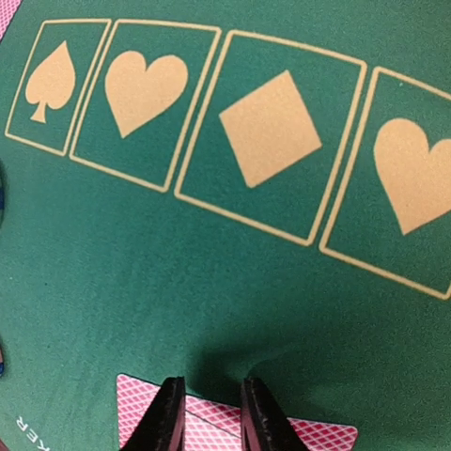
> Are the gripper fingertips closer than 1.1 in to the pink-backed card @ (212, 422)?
Yes.
